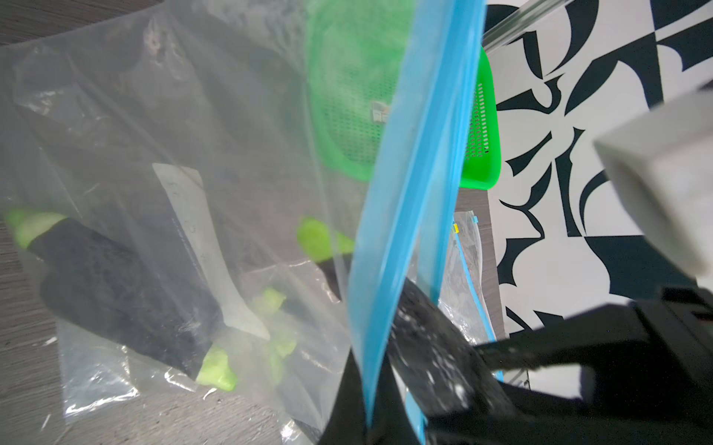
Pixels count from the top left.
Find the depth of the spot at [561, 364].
0.090m
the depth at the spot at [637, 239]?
0.448m
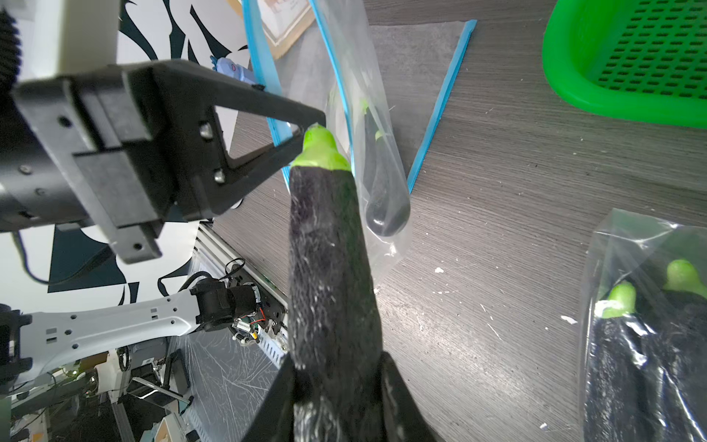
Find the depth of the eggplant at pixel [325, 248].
0.082m
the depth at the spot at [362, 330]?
0.075m
